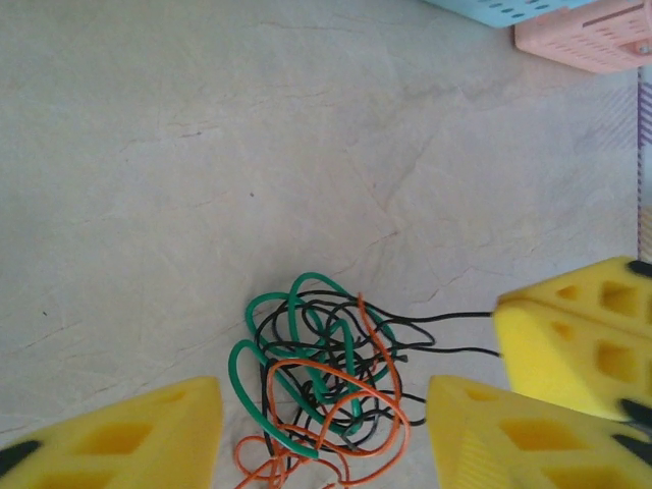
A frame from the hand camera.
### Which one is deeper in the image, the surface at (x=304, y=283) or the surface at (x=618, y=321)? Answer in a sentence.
That would be the surface at (x=304, y=283).

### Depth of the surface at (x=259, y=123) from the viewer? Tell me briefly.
Roughly 17.5 cm from the viewpoint.

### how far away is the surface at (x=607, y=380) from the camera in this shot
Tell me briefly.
Depth: 10.6 cm.

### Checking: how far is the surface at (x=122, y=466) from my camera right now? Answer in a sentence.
I'd estimate 5.7 cm.

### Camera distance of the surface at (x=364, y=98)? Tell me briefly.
About 21.2 cm from the camera.

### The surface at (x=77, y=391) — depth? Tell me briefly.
13.5 cm.

